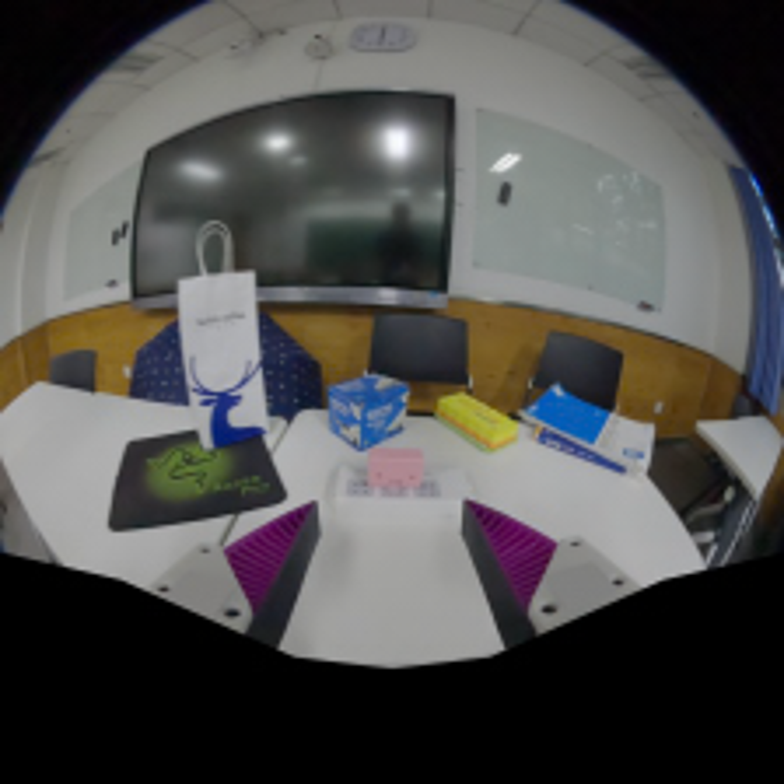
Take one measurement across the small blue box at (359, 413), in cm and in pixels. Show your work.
Actual span ≈ 12.9 cm
Endpoints: (330, 413), (404, 413)
Span in pixels = 404 - 330 = 74 px
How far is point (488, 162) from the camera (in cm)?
117.8
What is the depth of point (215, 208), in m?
1.169
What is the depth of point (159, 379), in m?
0.891
